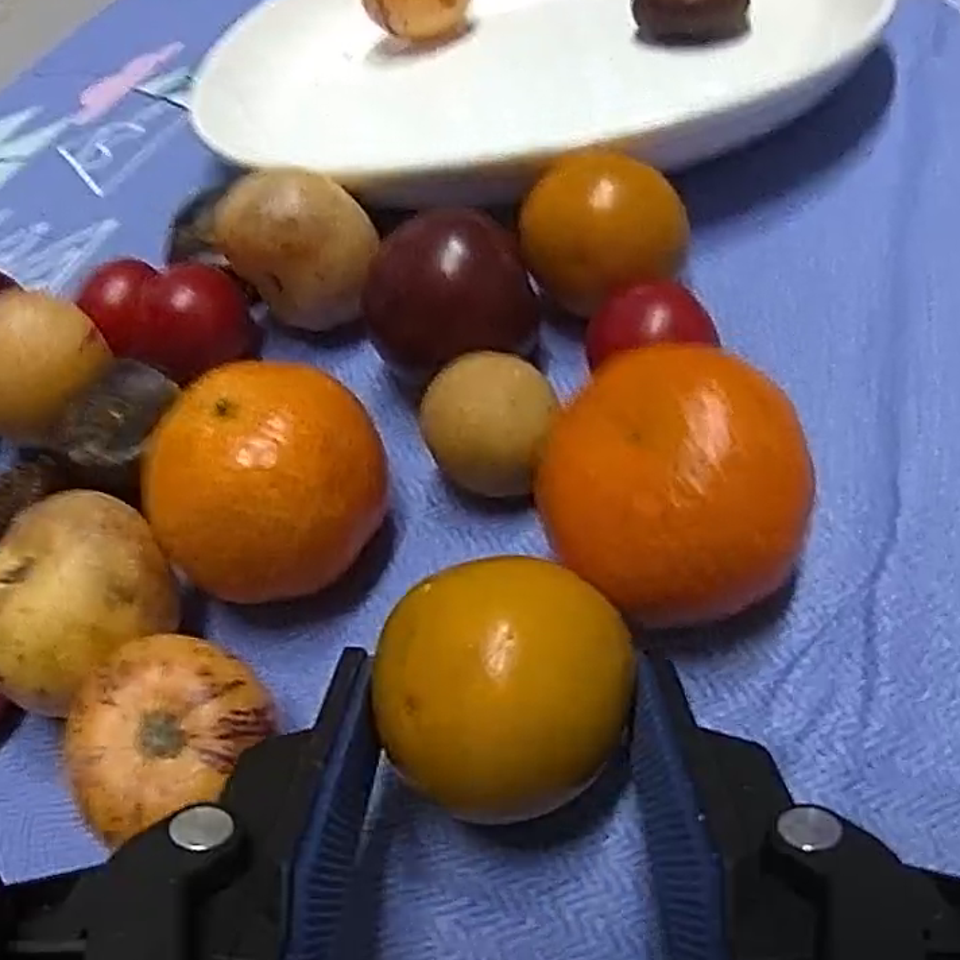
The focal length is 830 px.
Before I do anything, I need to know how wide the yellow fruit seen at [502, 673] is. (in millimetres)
36 mm
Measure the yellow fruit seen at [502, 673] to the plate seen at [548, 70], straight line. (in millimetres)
232 mm
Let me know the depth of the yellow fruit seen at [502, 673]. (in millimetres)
104 mm
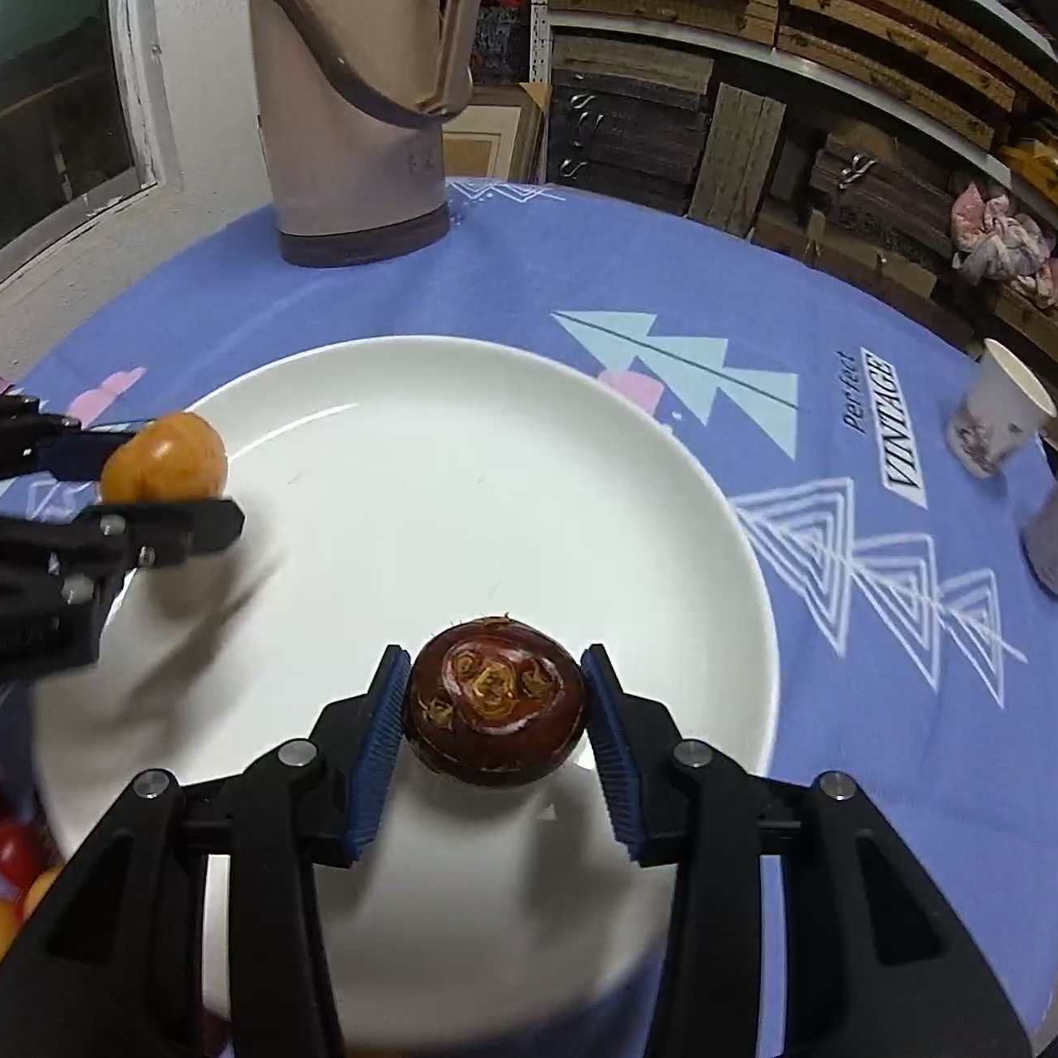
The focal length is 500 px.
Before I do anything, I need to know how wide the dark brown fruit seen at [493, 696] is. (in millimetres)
39 mm
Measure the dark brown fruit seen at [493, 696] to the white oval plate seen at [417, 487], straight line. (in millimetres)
117 mm
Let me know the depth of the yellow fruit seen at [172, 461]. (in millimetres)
122 mm
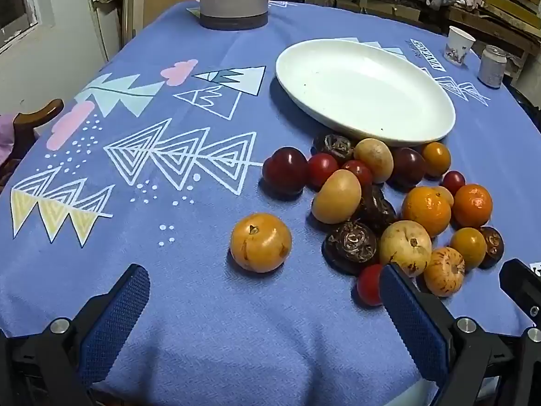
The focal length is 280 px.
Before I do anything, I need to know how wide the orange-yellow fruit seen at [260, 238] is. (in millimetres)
42 mm
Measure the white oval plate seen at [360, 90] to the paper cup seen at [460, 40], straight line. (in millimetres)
393 mm
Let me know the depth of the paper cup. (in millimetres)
483 mm
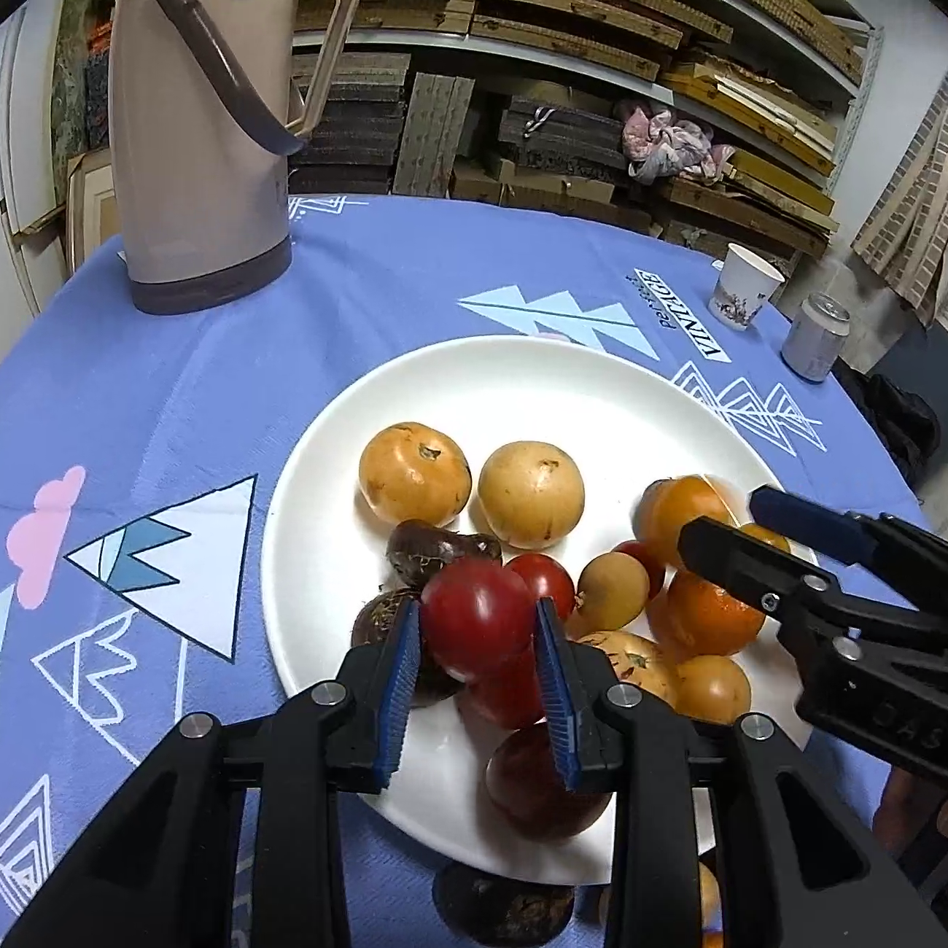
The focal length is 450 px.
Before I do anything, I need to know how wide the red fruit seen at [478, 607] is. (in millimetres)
31 mm
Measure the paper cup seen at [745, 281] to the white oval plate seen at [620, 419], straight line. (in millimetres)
299 mm
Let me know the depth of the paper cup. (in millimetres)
373 mm
